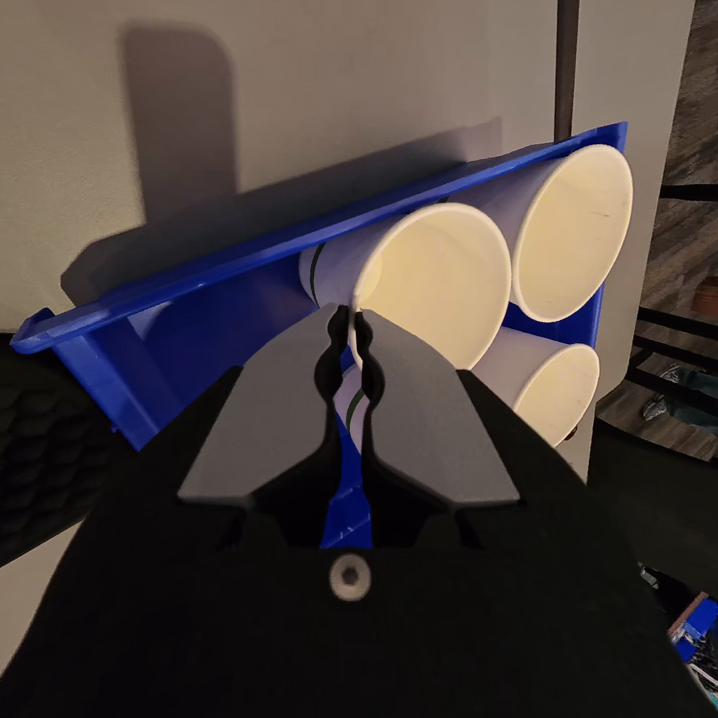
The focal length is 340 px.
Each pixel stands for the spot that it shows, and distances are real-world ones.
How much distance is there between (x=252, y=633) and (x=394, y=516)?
0.117 feet

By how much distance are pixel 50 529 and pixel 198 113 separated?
25.3 centimetres

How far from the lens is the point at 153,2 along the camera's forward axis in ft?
0.476

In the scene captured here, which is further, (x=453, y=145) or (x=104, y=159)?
(x=453, y=145)

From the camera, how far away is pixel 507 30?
22.7 cm

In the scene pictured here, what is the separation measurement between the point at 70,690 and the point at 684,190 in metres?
1.110

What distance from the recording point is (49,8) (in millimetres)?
132

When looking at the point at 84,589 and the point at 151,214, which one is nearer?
the point at 84,589

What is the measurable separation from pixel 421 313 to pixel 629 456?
3.015ft

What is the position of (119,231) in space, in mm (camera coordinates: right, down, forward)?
(-128, -69, 177)

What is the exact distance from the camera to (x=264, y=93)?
0.179 meters

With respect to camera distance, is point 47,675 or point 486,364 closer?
point 47,675

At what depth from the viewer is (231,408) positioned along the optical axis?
0.081m

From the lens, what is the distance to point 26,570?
0.760 ft

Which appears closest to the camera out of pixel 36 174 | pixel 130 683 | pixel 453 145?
pixel 130 683

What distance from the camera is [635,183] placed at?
1.188ft

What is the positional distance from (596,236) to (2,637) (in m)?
0.468

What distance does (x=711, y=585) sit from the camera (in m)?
0.904

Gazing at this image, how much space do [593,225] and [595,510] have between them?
192mm

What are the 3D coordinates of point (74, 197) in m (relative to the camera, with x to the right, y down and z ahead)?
(-0.141, -0.081, 0.162)

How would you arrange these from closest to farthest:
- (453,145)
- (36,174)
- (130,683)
1. (130,683)
2. (36,174)
3. (453,145)

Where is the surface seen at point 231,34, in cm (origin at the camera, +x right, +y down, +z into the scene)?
(-6.5, -16.5, 16.2)

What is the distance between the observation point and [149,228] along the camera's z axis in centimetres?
18.2
